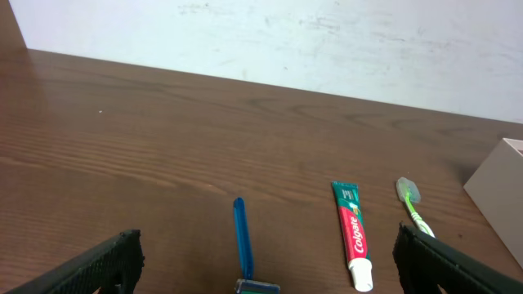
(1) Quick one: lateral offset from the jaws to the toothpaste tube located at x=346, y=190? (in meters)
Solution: right: 0.105 meters
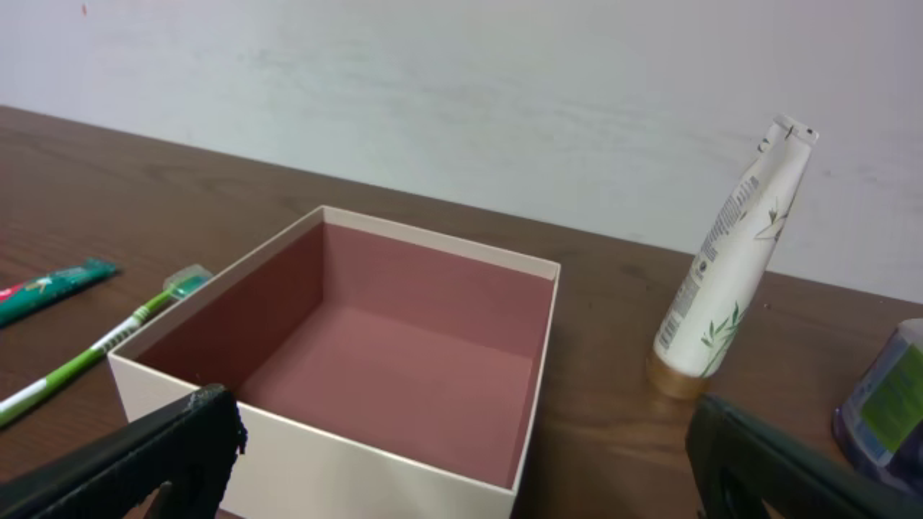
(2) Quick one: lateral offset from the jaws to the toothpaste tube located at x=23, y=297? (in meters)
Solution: left: 0.318 meters
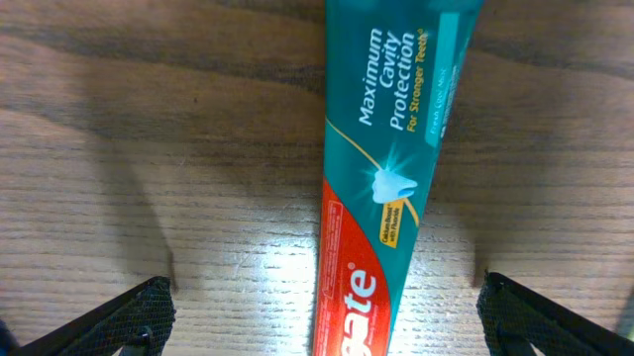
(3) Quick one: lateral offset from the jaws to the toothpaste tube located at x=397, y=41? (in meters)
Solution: right: 0.017 meters
